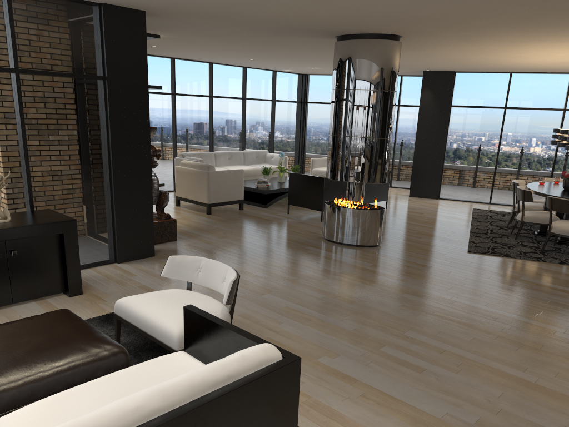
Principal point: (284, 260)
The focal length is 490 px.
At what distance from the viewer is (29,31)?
459cm

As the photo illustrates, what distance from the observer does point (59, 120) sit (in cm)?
497

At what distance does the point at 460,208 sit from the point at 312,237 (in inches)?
175

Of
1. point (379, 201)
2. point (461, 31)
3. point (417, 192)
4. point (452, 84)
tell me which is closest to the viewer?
point (461, 31)

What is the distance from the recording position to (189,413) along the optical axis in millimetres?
1718

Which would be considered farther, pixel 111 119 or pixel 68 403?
pixel 111 119

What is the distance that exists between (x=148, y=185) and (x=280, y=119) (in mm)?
7597

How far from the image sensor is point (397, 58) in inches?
244

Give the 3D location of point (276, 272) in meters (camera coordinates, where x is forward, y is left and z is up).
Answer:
(5.64, 0.09, -0.13)

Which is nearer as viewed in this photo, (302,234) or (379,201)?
(302,234)

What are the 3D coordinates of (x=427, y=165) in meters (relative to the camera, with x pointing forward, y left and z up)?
(11.05, -3.22, 2.14)

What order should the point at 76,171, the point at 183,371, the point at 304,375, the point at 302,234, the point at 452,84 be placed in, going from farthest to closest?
the point at 452,84
the point at 302,234
the point at 76,171
the point at 304,375
the point at 183,371

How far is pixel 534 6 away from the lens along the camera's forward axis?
432cm

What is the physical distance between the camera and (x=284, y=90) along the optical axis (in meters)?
12.5

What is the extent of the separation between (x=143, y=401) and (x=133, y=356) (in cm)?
200

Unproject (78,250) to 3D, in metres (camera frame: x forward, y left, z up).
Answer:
(4.60, 1.93, 0.09)

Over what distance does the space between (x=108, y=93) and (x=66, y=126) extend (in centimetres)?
55

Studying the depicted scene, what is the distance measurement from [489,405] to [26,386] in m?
2.73

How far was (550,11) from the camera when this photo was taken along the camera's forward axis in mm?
4486

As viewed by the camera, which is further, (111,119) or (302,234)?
(302,234)

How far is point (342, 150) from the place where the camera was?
21.7ft

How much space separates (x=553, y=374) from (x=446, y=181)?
26.6ft

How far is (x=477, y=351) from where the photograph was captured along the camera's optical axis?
392 centimetres
